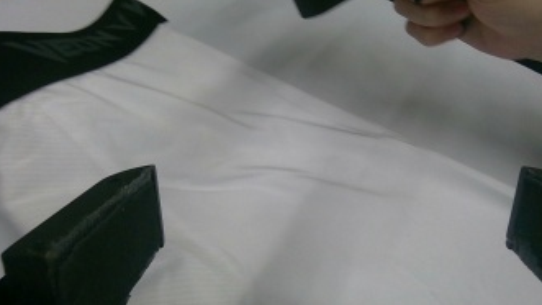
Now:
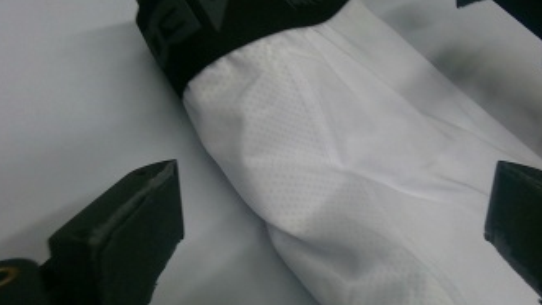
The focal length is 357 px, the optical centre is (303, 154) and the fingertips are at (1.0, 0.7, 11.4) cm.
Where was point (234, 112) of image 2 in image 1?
out of view
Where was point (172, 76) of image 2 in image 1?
out of view
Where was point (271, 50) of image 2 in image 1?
[29, 107]
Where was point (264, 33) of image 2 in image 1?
[16, 96]
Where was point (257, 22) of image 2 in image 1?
[9, 88]
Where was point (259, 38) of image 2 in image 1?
[10, 101]
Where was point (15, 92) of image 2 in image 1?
out of view
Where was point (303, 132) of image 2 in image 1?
[78, 166]
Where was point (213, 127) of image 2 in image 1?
out of view
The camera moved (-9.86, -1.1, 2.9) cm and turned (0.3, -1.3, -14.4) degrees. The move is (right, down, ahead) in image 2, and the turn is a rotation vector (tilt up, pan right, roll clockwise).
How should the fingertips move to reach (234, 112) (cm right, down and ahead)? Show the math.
In image 1: out of view, so can't triangulate
Estimated depth ~ 13.0 cm
Right of the camera = (x - centre x) * depth / focal length = (234 - 303) * 13.0 / 357 = -2.5 cm
Down from the camera = (y - centre y) * depth / focal length = (112 - 154) * 13.0 / 357 = -1.5 cm
Offset = (right, down, depth) - fingertips = (-2.5, -1.5, 13.0) - (1.0, 0.7, 11.4) = (-3.5, -2.2, 1.6) cm
Would closing now pinch that exact spot? no
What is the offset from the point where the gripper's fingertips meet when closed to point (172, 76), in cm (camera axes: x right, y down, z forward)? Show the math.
In image 1: out of view, so can't triangulate
Estimated depth ~ 13.5 cm
Right of the camera = (x - centre x) * depth / focal length = (172 - 303) * 13.5 / 357 = -5.0 cm
Down from the camera = (y - centre y) * depth / focal length = (76 - 154) * 13.5 / 357 = -2.9 cm
Offset = (right, down, depth) - fingertips = (-5.0, -2.9, 13.5) - (1.0, 0.7, 11.4) = (-6.0, -3.6, 2.1) cm
Would closing now pinch that exact spot? no
